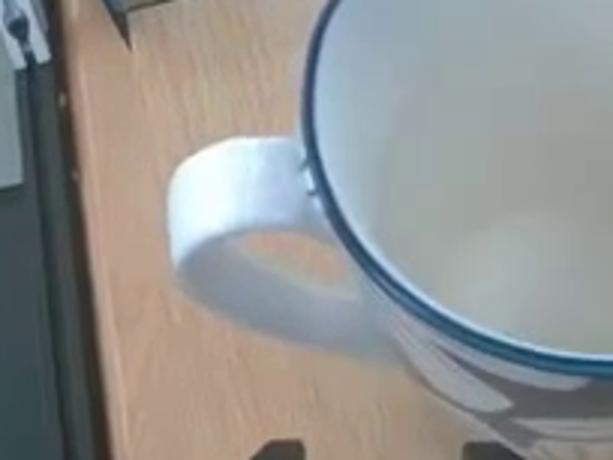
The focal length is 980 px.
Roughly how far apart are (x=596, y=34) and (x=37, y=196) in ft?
1.077

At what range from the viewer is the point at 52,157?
467 mm

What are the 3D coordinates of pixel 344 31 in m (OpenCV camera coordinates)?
(0.006, -0.030, 0.155)

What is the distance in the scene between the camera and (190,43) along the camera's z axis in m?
0.474

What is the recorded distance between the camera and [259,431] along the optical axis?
0.386m

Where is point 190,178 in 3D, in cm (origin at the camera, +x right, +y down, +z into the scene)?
(-1.9, -0.8, 15.9)

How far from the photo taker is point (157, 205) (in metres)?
0.441

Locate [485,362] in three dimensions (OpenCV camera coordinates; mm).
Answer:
(24, 18, 132)

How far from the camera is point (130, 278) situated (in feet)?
1.406

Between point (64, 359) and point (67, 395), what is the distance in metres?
0.017

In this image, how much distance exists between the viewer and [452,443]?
36.5cm

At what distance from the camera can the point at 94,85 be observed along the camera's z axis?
47.9cm

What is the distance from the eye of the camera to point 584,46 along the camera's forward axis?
0.598ft

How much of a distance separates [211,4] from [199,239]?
13.51 inches

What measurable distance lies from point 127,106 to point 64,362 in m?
0.126

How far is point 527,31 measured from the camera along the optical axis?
0.590 feet
